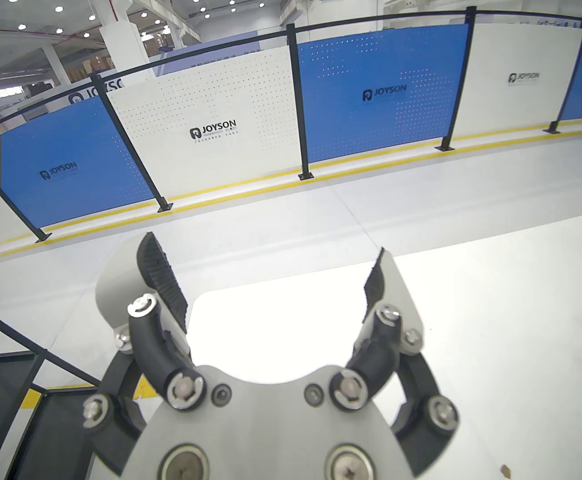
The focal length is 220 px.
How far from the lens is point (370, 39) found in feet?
4.996

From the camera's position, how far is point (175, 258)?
1.586 m

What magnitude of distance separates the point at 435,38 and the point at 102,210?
10.891 feet

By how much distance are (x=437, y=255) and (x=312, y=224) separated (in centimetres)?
114.8

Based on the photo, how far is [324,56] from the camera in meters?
1.568

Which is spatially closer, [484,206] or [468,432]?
[468,432]

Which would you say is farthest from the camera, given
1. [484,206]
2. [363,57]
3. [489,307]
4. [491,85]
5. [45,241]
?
[45,241]

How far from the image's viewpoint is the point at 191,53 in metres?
1.474

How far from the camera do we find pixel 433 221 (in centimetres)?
138.7

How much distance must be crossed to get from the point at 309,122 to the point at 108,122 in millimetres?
1644

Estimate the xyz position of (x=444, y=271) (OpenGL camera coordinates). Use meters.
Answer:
(0.332, -0.057, -0.413)

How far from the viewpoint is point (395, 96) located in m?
1.785

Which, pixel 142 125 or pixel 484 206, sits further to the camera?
pixel 142 125

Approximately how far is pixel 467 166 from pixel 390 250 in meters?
1.283

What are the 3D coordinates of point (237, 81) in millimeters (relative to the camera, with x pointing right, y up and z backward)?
(-293, 1231, -1620)

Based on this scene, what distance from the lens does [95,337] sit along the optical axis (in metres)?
1.155

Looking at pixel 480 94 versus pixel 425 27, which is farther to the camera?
pixel 480 94

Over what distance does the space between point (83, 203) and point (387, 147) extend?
301.1cm

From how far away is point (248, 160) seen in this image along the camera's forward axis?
6.647 ft

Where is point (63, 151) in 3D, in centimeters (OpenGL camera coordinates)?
(-177.4, 76.1, -169.6)

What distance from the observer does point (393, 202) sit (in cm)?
159.2

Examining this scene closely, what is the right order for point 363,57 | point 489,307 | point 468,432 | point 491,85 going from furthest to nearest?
point 491,85 > point 363,57 > point 489,307 > point 468,432

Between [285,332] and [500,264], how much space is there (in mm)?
439
